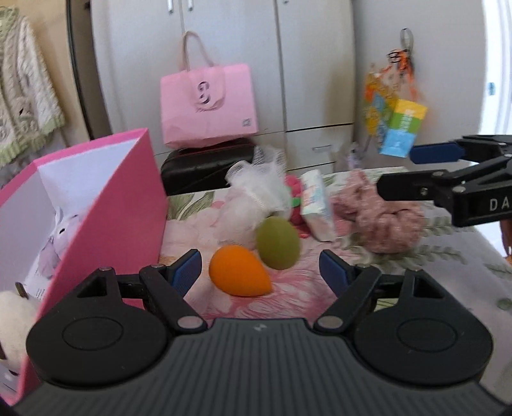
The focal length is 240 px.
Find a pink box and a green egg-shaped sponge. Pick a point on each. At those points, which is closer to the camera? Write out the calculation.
Pink box: pixel (123, 184), depth ≈ 17.0 cm
Green egg-shaped sponge: pixel (278, 242), depth ≈ 20.1 cm
Depths: 17.0 < 20.1
Answer: pink box
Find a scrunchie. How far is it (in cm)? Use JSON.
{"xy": [388, 227], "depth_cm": 20.6}
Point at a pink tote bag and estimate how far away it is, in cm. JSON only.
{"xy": [208, 103], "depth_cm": 74.1}
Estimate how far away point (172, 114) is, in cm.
73.0
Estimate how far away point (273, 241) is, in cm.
20.1
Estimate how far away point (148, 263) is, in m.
0.197
